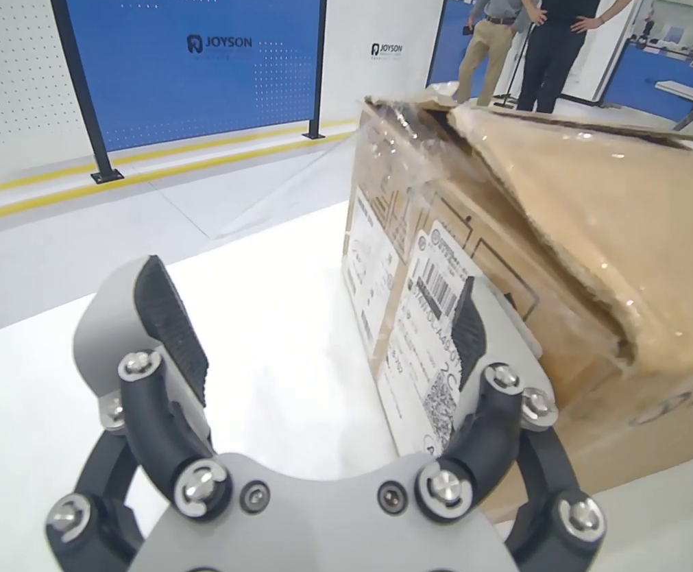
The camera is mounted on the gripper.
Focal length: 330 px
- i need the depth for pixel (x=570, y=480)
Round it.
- Around 3 inches
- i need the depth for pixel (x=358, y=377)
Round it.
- Around 10 inches
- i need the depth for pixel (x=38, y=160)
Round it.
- Around 54 inches
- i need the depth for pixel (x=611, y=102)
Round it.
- Around 206 inches
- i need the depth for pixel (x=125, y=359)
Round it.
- Around 3 inches
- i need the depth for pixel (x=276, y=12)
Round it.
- Around 69 inches
